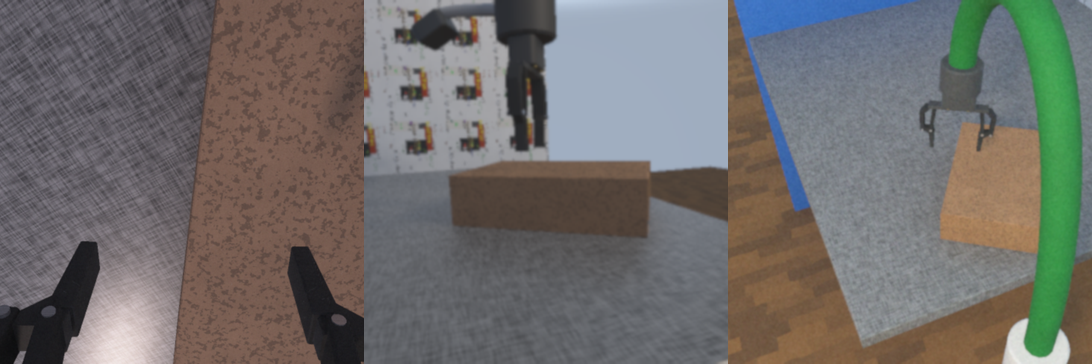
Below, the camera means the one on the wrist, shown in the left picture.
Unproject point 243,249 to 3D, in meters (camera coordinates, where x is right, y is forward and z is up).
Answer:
(0.031, 0.210, -0.034)

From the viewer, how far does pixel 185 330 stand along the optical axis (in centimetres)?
24.1

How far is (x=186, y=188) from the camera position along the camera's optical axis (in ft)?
0.905

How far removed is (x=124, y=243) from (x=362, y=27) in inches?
8.24

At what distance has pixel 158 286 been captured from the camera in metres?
0.319

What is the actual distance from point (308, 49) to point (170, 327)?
25.4 cm

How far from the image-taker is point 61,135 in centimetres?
26.3

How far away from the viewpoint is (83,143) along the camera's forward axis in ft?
0.870

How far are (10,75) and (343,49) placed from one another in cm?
18.6

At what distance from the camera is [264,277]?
21.8 centimetres

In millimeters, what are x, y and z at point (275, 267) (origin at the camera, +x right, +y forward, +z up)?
(48, 214, -44)

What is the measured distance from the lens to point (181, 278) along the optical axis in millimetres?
314

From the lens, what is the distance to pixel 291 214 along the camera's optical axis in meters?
0.198

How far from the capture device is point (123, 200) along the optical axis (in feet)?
0.931

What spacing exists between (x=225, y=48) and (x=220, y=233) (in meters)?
0.089

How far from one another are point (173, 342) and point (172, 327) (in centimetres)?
1.8

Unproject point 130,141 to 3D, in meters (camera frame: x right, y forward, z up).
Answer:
(-0.033, 0.262, 0.025)
